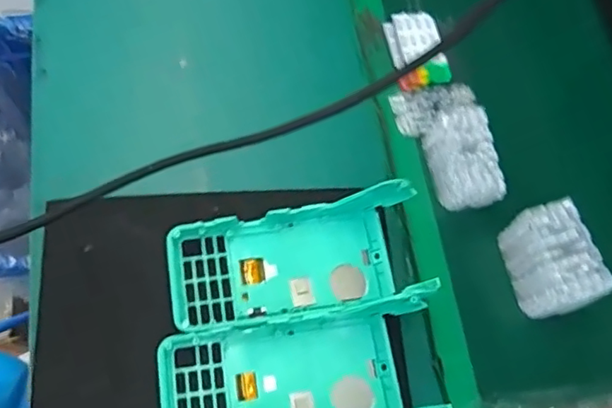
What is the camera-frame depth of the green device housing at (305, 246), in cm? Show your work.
Edges: (166, 237), (416, 192)
Actual span parallel to the image plane ~ 17.8 cm
Span in pixels = sqrt((416 - 166)**2 + (237 - 192)**2) = 254 px
Focal length ~ 550 px
Depth = focal length * actual span / span in pixels = 550 * 17.8 / 254 = 38.5 cm
